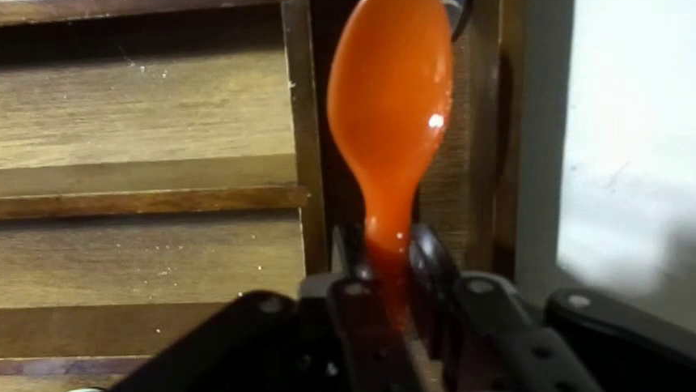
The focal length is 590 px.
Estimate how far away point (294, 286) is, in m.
0.276
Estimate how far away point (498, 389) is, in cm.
10.1
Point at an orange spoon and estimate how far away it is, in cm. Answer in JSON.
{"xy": [389, 96], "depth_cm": 15.2}
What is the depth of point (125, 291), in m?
0.287
